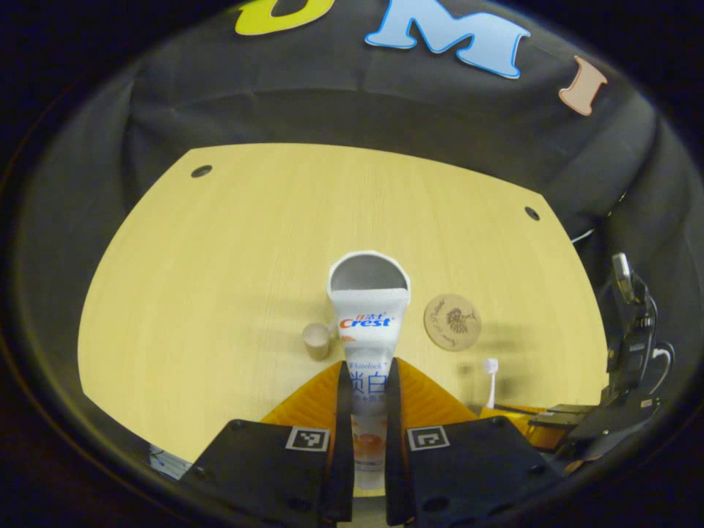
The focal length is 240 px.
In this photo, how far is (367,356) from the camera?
4.98 inches

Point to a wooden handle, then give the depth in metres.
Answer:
(317, 340), 0.179 metres

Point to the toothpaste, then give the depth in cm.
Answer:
[368, 330], 13.3 cm

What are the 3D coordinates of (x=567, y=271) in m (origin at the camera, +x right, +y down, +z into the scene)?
(0.501, 0.019, 0.367)

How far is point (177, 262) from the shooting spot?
294mm

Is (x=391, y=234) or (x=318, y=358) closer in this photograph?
(x=318, y=358)

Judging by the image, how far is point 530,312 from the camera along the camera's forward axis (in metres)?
0.29

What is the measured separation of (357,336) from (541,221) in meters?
0.64

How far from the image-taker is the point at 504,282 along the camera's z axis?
327mm

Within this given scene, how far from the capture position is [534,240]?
0.41 metres

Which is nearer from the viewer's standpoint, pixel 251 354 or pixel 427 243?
pixel 251 354

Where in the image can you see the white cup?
(369, 270)

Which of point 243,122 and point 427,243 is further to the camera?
point 243,122

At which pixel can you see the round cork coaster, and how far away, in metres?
[452, 321], 0.275 metres

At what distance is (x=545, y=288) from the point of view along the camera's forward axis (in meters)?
0.33

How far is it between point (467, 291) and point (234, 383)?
0.34m

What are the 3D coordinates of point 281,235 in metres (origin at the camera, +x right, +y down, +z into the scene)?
(-0.108, -0.049, 0.341)

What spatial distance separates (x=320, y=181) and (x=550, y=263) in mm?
539

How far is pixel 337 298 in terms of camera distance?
5.60 inches

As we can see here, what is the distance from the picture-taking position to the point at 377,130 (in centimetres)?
51.3

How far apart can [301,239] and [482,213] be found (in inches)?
15.03
